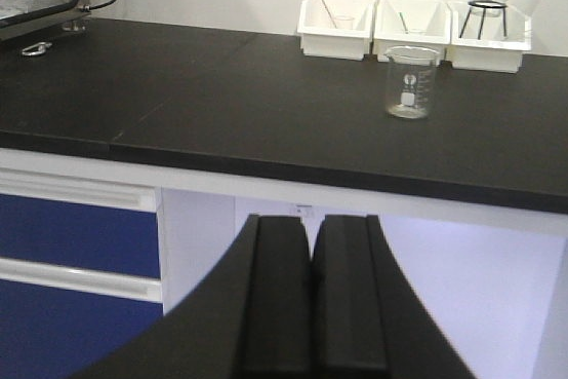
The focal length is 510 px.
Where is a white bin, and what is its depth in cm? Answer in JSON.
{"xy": [322, 40], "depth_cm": 108.7}
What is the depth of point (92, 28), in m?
1.26
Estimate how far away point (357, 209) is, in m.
0.61
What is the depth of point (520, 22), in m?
1.06
